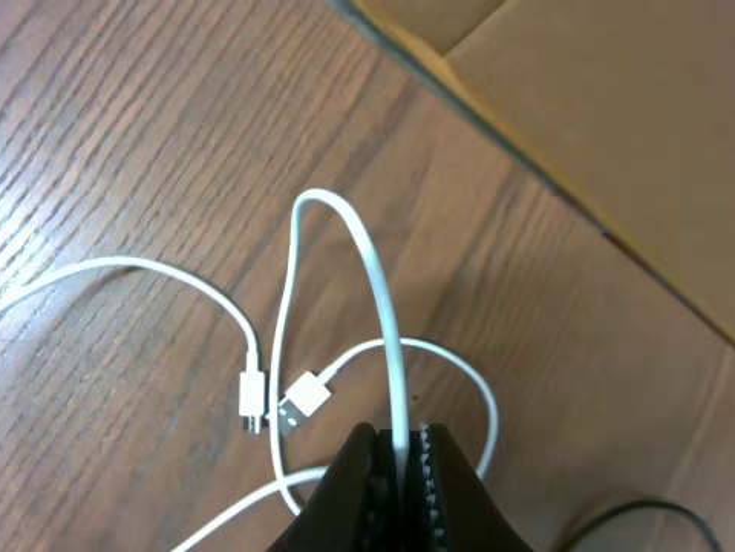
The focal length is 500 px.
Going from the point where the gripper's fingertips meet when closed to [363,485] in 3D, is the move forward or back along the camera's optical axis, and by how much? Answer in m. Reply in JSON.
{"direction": "back", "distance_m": 0.024}

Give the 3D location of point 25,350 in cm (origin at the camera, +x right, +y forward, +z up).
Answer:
(-12.0, 18.3, -2.6)

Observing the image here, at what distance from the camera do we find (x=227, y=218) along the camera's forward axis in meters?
0.206

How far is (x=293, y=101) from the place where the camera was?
0.710ft

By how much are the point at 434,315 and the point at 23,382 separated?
0.163 m

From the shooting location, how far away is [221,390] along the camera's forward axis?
0.670 ft

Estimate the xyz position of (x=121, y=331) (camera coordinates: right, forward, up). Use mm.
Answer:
(-92, 193, -21)

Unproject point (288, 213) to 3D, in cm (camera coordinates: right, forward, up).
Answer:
(-3.3, 21.5, 2.6)

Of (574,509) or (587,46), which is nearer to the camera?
(587,46)

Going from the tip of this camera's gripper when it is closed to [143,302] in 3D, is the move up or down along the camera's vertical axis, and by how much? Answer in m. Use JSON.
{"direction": "up", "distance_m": 0.024}

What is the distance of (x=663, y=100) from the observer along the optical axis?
0.185 metres

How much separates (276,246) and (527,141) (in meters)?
0.138

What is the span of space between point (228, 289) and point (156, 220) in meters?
0.038

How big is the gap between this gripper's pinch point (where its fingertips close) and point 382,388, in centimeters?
13.3

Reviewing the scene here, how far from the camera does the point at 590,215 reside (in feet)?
0.888

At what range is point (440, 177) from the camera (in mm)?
239

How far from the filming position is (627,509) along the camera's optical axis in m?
0.274

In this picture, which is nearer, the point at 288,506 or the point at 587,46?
the point at 587,46

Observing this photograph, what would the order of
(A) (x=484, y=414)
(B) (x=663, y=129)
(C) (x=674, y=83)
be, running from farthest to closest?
(A) (x=484, y=414) > (B) (x=663, y=129) > (C) (x=674, y=83)

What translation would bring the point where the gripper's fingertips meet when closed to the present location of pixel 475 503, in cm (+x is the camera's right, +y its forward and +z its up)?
(0.8, -3.1, 0.4)

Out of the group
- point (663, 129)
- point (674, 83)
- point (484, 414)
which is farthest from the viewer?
point (484, 414)

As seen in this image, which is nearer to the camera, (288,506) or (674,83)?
(674,83)

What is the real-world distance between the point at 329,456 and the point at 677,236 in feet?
0.684

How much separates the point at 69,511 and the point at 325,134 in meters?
0.176

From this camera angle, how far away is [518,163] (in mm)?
255

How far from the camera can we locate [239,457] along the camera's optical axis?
0.206 meters

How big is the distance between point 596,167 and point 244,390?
7.69 inches
